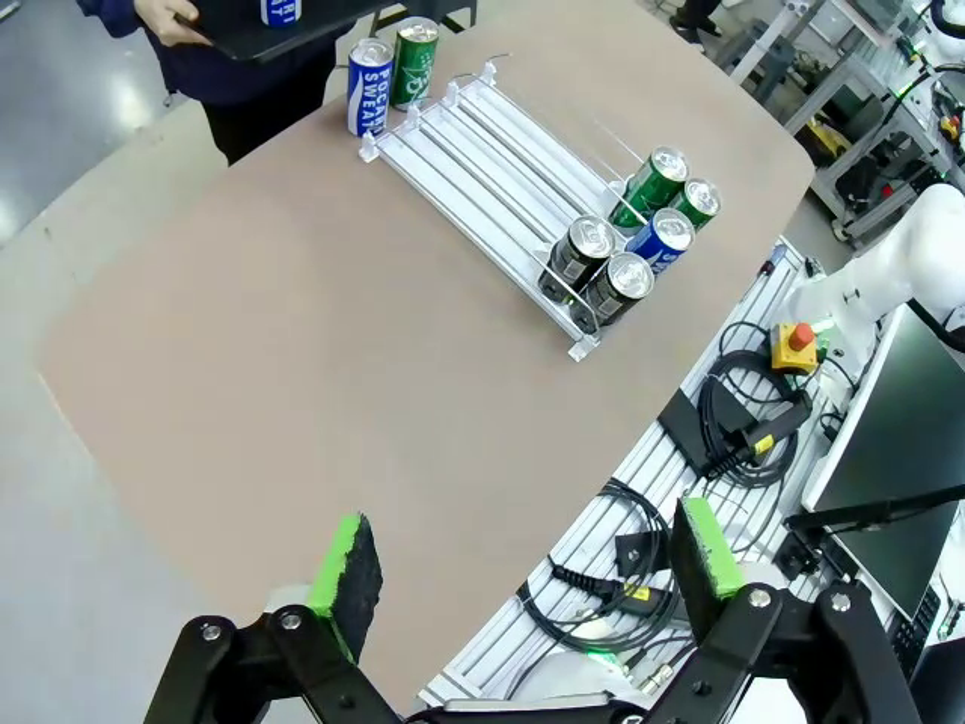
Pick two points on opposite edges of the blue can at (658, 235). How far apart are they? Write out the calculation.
Physical span ≈ 4.8 cm
Endpoints: (646, 224), (680, 255)
Span in the image = sqrt((680 - 646)^2 + (255 - 224)^2) = 46 px
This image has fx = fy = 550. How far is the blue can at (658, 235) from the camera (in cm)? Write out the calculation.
Depth = focal length * physical span / span in the image = 550 * 4.8 / 46 = 57.4 cm
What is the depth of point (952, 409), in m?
0.89
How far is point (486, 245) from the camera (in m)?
0.64
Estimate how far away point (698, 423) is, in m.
0.80
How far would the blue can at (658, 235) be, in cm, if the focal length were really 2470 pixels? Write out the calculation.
Depth = focal length * physical span / span in the image = 2470 * 4.8 / 46 = 257.7 cm
